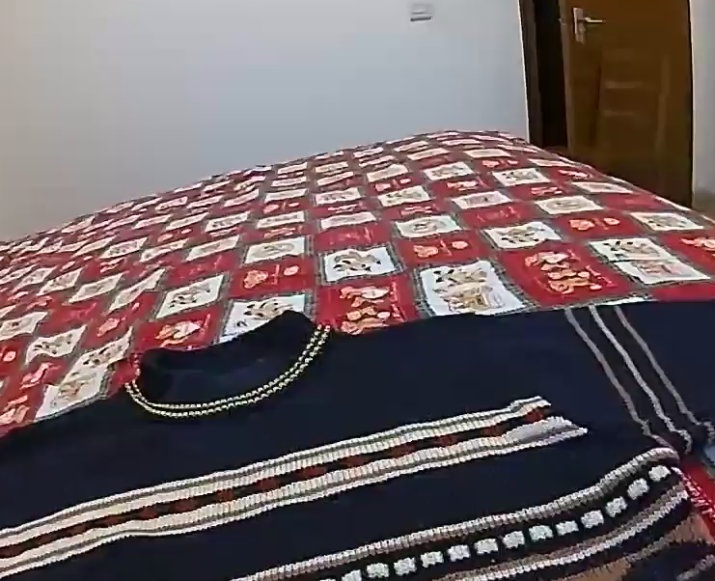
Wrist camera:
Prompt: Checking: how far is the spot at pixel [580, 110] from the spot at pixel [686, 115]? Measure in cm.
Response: 63.7

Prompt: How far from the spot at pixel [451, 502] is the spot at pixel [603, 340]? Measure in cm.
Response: 18.9

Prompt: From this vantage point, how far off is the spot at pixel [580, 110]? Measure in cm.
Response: 230.3

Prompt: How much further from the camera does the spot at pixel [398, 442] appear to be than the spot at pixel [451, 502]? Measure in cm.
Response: 5.3

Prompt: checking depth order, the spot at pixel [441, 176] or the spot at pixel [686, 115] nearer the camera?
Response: spot at pixel [441, 176]

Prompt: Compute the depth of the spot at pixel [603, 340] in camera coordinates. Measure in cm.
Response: 39.9

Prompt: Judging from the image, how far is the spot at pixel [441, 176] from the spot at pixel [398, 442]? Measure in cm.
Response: 72.9

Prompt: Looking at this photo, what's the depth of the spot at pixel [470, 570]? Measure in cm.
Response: 24.1

